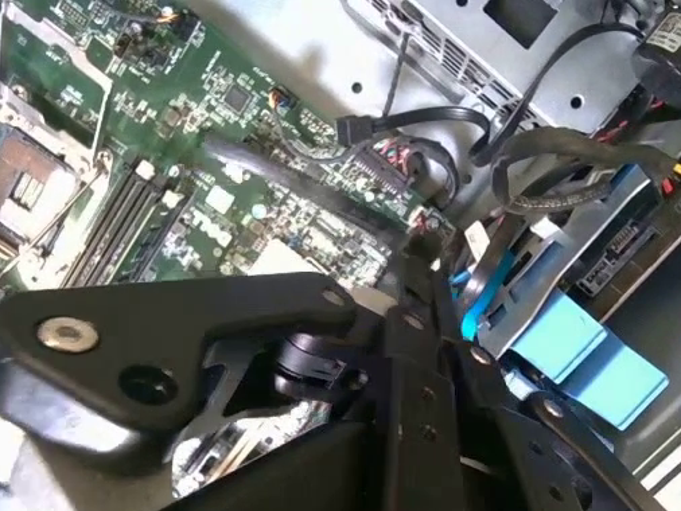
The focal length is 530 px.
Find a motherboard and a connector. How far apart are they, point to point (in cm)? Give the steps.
Motherboard: pixel (62, 194), depth ≈ 31.3 cm
Connector: pixel (354, 129), depth ≈ 27.3 cm
Gap across the image ≈ 17.8 cm
Depth gap = 31.3 − 27.3 = 4.0 cm
Total distance = √(gap across the image² + depth gap²) = √(17.8² + 4.0²) = 18.2 cm
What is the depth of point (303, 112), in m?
0.30
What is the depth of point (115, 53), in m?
0.29
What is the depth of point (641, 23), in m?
0.20
